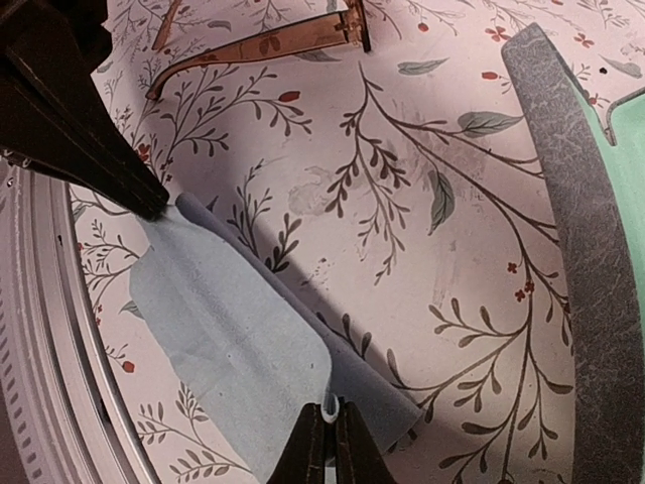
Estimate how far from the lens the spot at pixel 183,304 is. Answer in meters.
It's roughly 0.141 m from the lens.
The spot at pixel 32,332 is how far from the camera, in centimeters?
About 16.4 cm.
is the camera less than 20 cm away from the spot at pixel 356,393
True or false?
True
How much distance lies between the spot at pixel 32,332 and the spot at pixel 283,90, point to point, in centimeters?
Best guess: 22.0 cm.
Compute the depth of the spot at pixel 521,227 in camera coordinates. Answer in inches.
Depth: 4.5 in.
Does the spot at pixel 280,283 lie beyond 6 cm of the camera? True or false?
True
